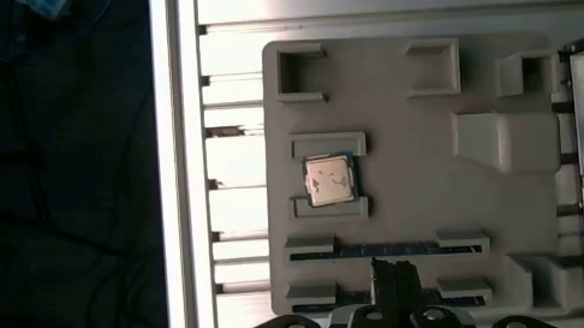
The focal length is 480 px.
Input: Starting your eye at the tall block at (502, 141) in the image and moving it to the cpu, does your gaze move right or left?
Output: left
Input: If a robot that mixes up left and right were told to grab the one on the left in this view, which of the tall block at (502, 141) or the cpu would it grab?
Output: the tall block
Input: If the camera's view of one object were obstructed by the other after lining them up, which would be getting obstructed, the tall block at (502, 141) or the cpu?
Output: the cpu
